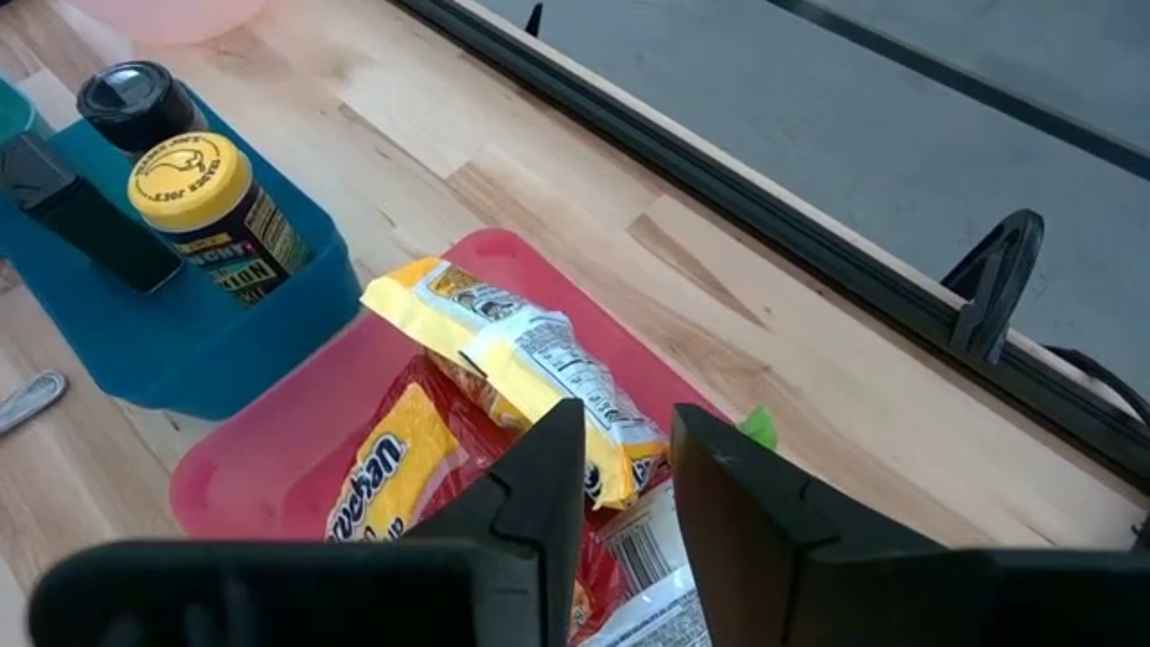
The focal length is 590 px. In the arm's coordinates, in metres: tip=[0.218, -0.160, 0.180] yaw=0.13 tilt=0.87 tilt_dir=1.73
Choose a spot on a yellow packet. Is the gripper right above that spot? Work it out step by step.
Yellow packet: at (521, 351)
Going straight down, the gripper lands at: (619, 525)
Offset right in the picture ≈ -0.032 m
Offset up in the picture ≈ 0.052 m
Picture right, in the arm's axes = (cos(yaw), sin(yaw)) = (cos(0.13), sin(0.13)) = (0.992, 0.130)
Picture up, in the arm's axes = (-sin(yaw), cos(yaw)) = (-0.130, 0.992)
Move = offset right · picture right + offset up · picture up = -0.032 · (0.992, 0.130) + 0.052 · (-0.130, 0.992) = (-0.039, 0.047) m
Goal = tip + move = (0.218, -0.160) + (-0.039, 0.047) = (0.179, -0.113) m
Length of the move = √((-0.039)² + 0.047²) = 0.061 m
Lined up (within 0.02 m)? 0.061 ≥ 0.02, so no
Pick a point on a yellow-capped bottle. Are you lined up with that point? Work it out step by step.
Yellow-capped bottle: at (198, 198)
Going straight down, the gripper lands at: (619, 525)
Offset right in the picture ≈ -0.175 m
Offset up in the picture ≈ 0.131 m
Picture right, in the arm's axes = (cos(yaw), sin(yaw)) = (cos(0.13), sin(0.13)) = (0.992, 0.130)
Picture up, in the arm's axes = (-sin(yaw), cos(yaw)) = (-0.130, 0.992)
Move = offset right · picture right + offset up · picture up = -0.175 · (0.992, 0.130) + 0.131 · (-0.130, 0.992) = (-0.191, 0.107) m
Goal = tip + move = (0.218, -0.160) + (-0.191, 0.107) = (0.027, -0.053) m
Length of the move = √((-0.191)² + 0.107²) = 0.219 m
Lined up (within 0.02 m)? 0.219 ≥ 0.02, so no
